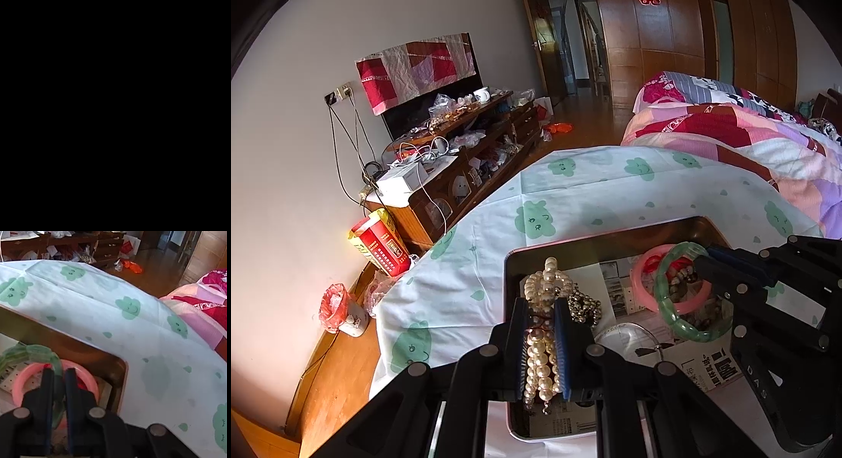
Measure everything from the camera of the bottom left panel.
Please tell me the depth of the surface at x=185, y=256 as seen from the camera. -> around 147.6 inches
Estimate the camera's range to the surface at x=15, y=448. -> around 2.2 inches
distance from the surface at x=208, y=324 to the surface at x=24, y=385? -> around 18.4 inches
If you stretched a string from the surface at x=15, y=448 straight to the surface at x=109, y=440, how long would it be? -> around 1.3 inches
